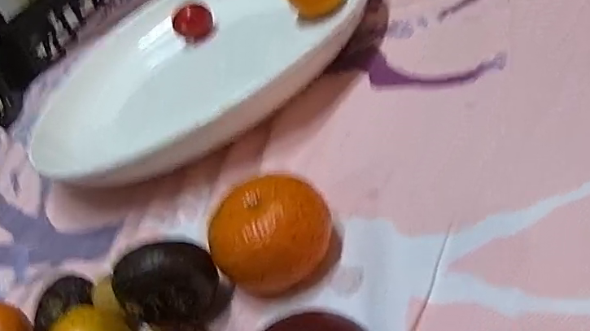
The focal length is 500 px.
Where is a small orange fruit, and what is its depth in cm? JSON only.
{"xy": [272, 228], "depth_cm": 16.4}
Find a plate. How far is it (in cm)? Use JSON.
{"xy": [146, 103], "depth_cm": 32.5}
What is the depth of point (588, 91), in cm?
18.5
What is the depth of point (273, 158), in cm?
23.3
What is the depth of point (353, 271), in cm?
17.6
